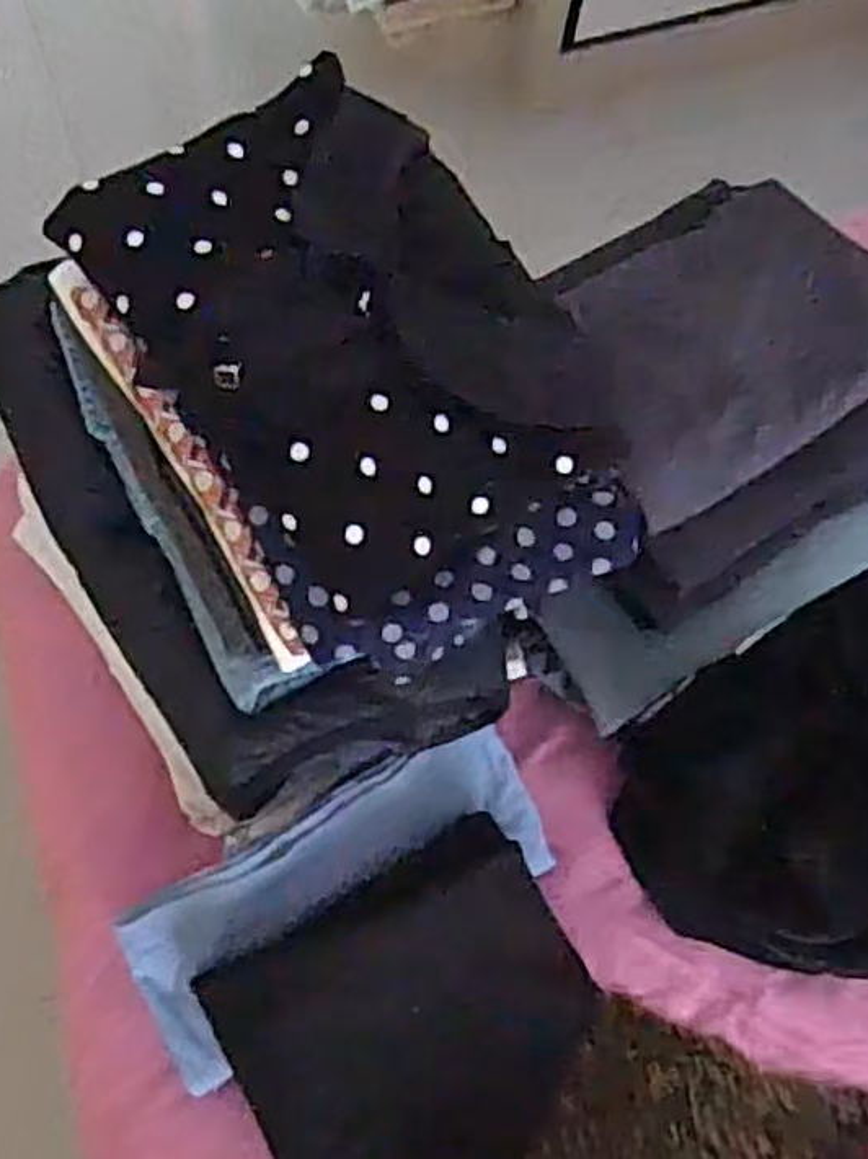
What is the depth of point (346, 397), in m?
0.493
